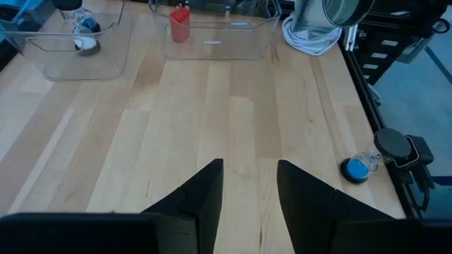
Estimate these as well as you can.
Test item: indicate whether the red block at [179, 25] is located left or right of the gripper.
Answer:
Horizontally, the red block at [179, 25] is offset from the gripper to the left.
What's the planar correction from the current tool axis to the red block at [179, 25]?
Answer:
The sideways and vertical offset from the gripper's axis to the red block at [179, 25] is 10.1 centimetres to the left and 9.2 centimetres up.
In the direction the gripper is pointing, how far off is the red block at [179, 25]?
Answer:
The forward distance from the fingertips along the gripper's pointing direction to the red block at [179, 25] is 36.5 centimetres.
